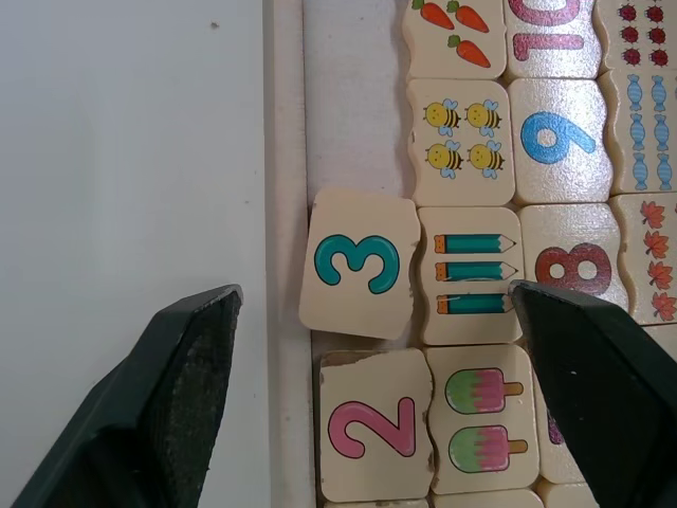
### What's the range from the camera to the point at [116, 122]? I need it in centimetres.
Approx. 11.1 centimetres

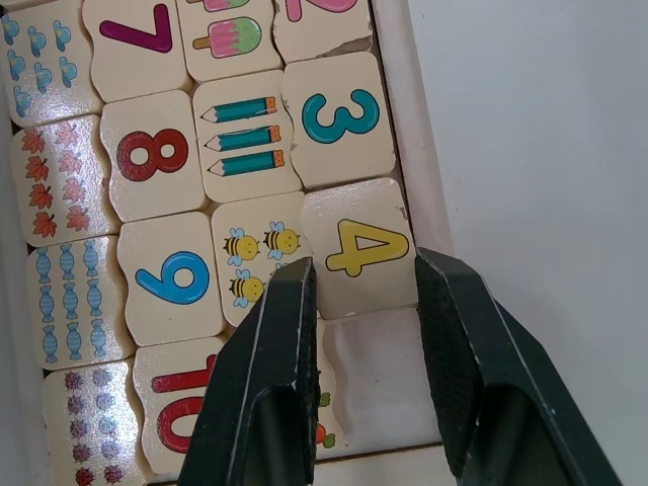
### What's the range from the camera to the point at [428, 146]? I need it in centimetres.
Approx. 11.1 centimetres

